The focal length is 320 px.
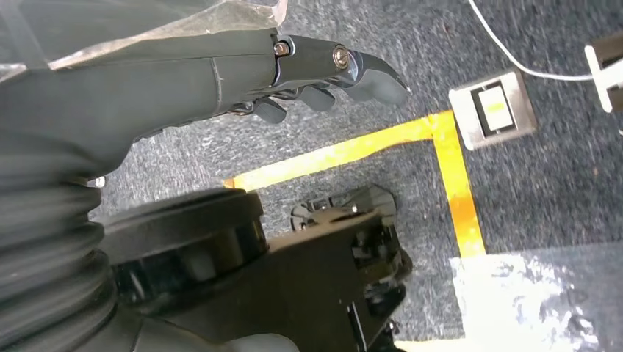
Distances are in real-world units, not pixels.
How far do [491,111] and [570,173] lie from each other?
0.563ft

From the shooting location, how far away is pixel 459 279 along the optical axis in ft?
2.055

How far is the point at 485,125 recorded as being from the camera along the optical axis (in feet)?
1.912

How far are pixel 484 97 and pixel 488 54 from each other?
7.8 centimetres

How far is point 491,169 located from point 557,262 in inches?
8.00

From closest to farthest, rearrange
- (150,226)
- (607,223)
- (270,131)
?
(150,226), (607,223), (270,131)

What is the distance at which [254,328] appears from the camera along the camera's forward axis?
161mm

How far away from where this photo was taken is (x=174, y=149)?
0.883m

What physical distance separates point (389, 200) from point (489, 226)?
0.191 m

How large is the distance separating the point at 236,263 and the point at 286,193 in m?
0.598

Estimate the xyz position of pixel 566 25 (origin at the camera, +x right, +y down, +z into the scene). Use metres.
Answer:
(0.436, -0.258, 0.541)

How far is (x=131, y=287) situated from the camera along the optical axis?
0.501ft

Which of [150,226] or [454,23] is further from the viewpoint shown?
[454,23]

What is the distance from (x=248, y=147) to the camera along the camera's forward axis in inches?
31.41

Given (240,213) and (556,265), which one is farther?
(556,265)

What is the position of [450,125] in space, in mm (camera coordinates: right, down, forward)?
(265, -94, 607)

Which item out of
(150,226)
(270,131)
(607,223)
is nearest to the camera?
(150,226)

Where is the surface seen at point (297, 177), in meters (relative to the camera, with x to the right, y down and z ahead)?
(-0.037, 0.008, 0.751)

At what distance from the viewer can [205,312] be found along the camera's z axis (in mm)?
148

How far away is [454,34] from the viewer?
23.42 inches

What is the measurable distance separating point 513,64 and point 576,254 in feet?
1.183

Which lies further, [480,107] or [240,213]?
[480,107]

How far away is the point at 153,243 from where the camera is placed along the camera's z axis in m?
0.147
